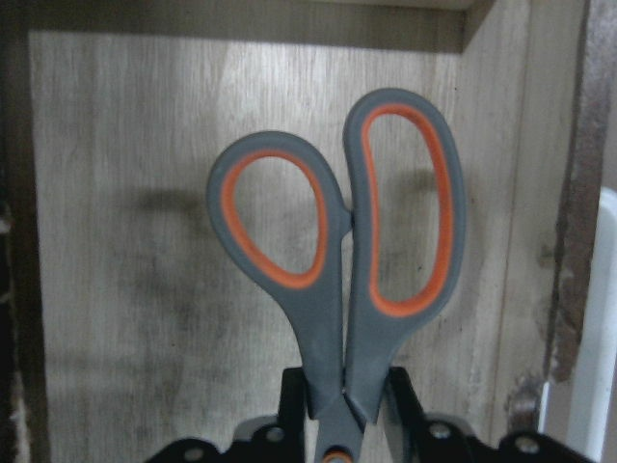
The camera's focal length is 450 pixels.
estimated depth of the handles at pixel (338, 261) ... 5.4 inches
more distant: the surface at (228, 133) or the surface at (553, 294) ... the surface at (228, 133)
closer to camera (the surface at (393, 285) vs the surface at (507, 379)) ... the surface at (507, 379)
the surface at (581, 287) or the surface at (336, 78) in front ... the surface at (581, 287)
camera range to the surface at (121, 98) ... 7.2 inches
Distance (the surface at (228, 133), the handles at pixel (338, 261)) ... 3.3 inches
